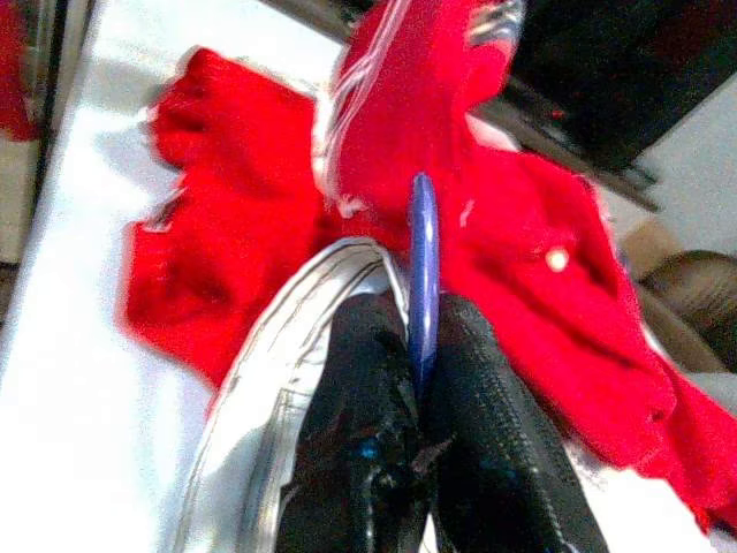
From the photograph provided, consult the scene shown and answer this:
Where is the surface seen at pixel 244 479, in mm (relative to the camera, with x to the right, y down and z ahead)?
(-47, 78, 173)

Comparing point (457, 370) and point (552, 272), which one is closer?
point (457, 370)

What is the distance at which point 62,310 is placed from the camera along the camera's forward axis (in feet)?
0.651

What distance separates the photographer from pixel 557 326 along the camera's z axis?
0.236 m

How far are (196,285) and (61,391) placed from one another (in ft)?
0.234

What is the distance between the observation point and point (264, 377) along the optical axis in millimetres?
194

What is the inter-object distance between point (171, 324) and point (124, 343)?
2.0 centimetres

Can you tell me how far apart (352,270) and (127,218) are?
13.1cm

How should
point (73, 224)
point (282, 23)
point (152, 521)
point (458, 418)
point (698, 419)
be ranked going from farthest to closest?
point (282, 23) → point (698, 419) → point (73, 224) → point (152, 521) → point (458, 418)

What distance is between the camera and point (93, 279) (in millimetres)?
214

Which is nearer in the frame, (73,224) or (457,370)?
(457,370)

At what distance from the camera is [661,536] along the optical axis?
26.5cm

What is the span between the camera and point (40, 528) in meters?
0.150

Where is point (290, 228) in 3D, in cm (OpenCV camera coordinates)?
(-4.5, -2.5, 26.5)

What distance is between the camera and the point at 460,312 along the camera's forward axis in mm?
80

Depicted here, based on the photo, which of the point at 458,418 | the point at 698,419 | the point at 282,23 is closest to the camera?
the point at 458,418

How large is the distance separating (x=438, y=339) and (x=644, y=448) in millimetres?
205

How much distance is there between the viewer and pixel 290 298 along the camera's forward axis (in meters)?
0.205

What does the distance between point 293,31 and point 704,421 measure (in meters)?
0.604

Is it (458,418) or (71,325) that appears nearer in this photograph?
(458,418)

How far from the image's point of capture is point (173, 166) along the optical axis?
0.953 feet

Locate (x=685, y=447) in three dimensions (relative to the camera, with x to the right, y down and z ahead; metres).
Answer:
(0.240, 0.132, 0.352)

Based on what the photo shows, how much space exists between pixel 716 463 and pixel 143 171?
44.6cm
